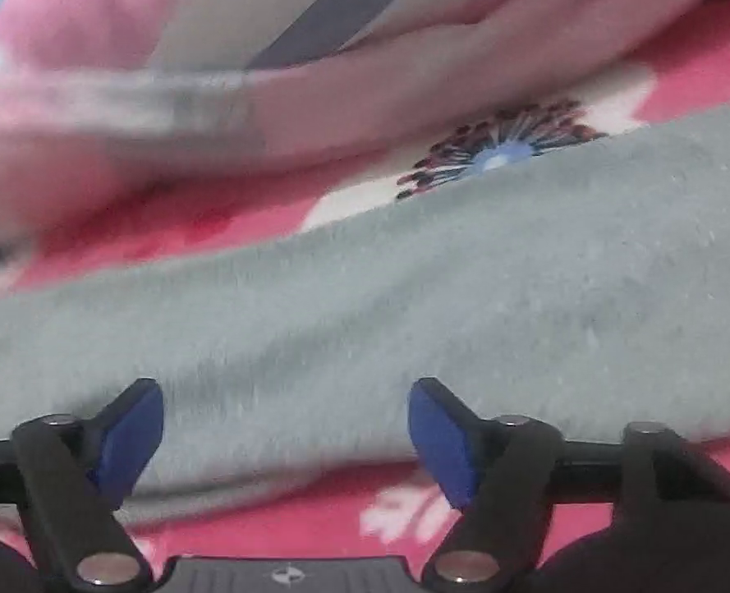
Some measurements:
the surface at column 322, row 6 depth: 0.360 metres
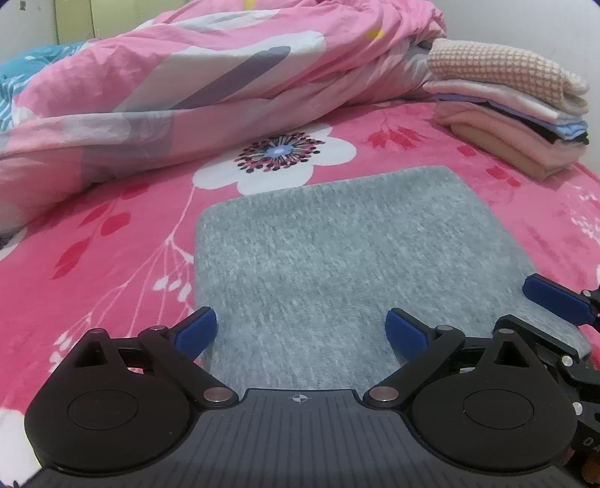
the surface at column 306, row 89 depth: 0.436 metres
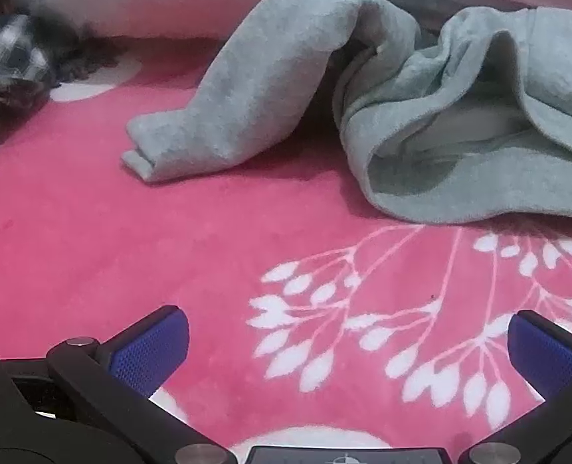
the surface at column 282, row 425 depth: 0.209 metres
